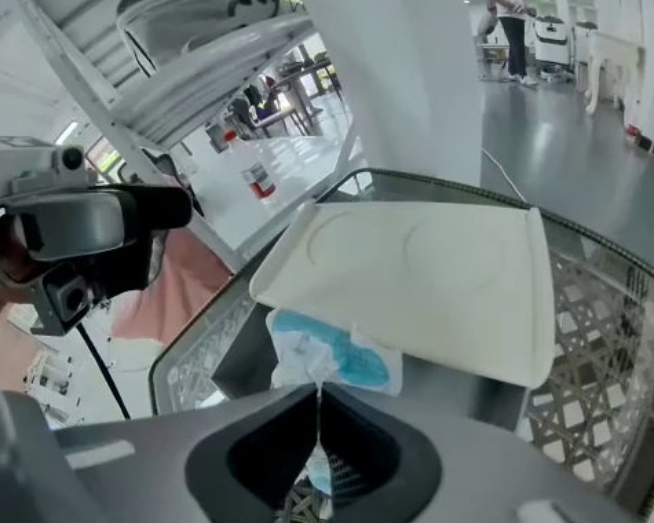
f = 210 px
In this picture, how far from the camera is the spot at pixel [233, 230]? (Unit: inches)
24.3 inches.
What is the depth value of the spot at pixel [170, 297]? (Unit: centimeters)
85.7 centimeters.
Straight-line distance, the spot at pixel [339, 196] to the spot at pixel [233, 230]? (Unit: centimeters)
37.0 centimeters.
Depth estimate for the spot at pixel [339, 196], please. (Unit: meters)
0.422 meters.
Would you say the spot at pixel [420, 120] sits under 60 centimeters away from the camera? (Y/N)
Y.
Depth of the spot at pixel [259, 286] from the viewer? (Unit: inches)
8.2 inches.
